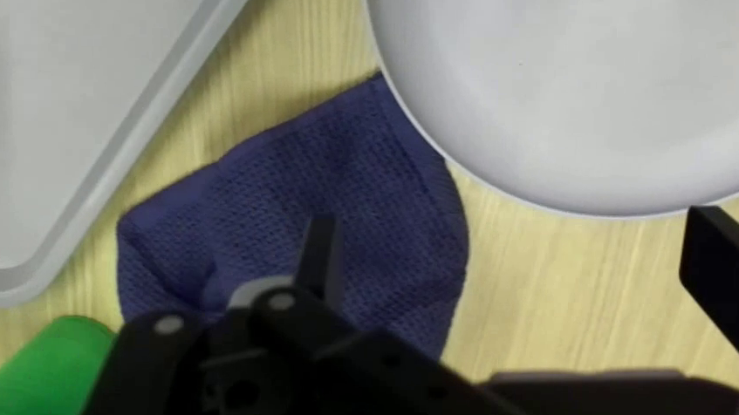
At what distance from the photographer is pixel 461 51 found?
319 mm

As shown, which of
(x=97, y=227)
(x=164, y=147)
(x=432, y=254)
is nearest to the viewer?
(x=432, y=254)

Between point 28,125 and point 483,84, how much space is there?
256mm

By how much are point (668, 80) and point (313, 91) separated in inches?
7.26

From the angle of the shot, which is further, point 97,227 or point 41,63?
point 97,227

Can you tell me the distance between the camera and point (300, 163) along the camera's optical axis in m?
0.325

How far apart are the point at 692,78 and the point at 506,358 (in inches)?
8.10

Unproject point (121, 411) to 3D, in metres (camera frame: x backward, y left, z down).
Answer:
(-0.089, 0.033, 0.027)

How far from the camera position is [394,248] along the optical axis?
1.103 ft

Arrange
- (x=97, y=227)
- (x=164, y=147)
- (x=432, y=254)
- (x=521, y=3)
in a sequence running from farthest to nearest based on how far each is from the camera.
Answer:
(x=97, y=227), (x=164, y=147), (x=432, y=254), (x=521, y=3)

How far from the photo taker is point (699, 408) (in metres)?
0.087

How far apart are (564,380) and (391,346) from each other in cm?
2.6

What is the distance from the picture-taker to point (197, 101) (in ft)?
1.152

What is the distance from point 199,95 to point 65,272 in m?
0.158

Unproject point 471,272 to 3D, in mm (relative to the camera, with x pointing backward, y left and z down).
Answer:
(-386, -62, 39)

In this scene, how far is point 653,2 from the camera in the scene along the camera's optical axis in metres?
0.299

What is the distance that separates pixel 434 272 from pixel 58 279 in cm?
24.7

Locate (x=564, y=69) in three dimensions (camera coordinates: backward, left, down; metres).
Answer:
(-0.319, -0.100, -0.071)

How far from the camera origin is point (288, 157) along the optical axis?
0.323 meters

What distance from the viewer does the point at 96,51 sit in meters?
0.340

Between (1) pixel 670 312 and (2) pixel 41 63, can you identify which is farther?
(1) pixel 670 312

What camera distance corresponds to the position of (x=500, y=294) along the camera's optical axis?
391 mm

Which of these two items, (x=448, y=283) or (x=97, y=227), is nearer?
(x=448, y=283)
